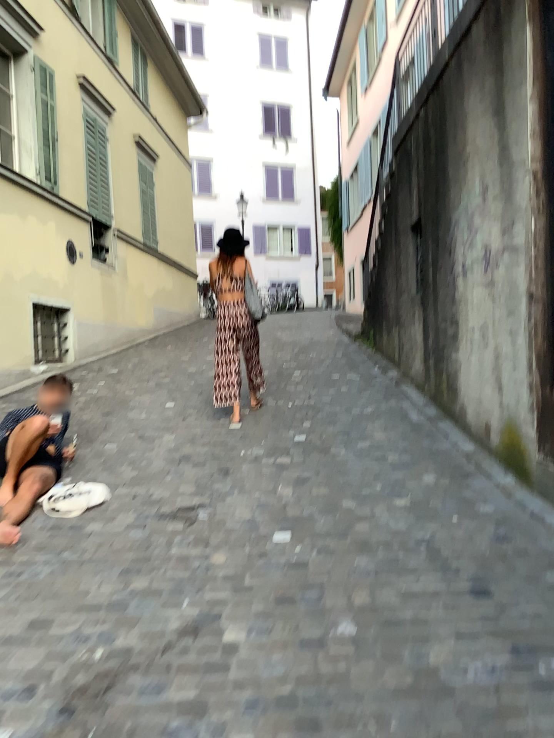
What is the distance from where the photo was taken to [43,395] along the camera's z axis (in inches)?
163

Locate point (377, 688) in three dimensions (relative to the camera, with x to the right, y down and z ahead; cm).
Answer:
(33, 104, 195)

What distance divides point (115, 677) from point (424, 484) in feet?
7.63

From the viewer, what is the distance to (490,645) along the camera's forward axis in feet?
7.18

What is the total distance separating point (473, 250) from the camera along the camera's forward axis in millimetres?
4312

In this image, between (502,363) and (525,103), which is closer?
(525,103)

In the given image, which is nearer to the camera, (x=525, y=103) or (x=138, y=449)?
(x=525, y=103)

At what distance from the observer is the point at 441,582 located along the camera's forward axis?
2646 millimetres

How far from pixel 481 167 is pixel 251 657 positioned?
345cm

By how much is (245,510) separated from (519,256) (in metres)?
2.14

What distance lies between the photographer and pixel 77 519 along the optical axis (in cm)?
329

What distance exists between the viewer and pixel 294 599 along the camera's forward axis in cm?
249

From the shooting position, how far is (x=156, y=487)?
3746mm

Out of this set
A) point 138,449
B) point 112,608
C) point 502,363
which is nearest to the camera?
point 112,608

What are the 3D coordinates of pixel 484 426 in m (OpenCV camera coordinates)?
(1.40, 0.44, 4.10)

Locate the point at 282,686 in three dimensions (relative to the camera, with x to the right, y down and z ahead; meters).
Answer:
(0.02, 1.05, 1.98)

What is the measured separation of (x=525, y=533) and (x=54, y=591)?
2.24 m

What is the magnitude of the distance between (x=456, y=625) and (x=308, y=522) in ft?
3.58

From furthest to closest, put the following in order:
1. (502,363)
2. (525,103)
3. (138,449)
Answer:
(138,449)
(502,363)
(525,103)

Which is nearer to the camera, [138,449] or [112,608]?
[112,608]

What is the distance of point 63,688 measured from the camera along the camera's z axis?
194 centimetres

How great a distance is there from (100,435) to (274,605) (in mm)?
2727

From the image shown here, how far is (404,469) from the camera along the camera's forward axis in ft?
13.4
